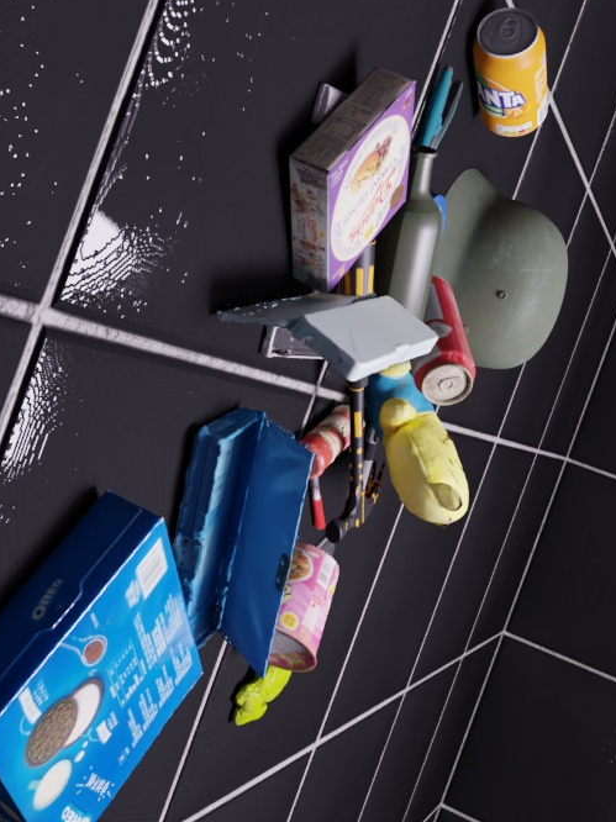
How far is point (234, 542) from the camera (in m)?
0.946
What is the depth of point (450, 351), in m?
1.216
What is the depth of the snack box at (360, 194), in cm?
99.4
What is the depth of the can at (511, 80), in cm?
128.4
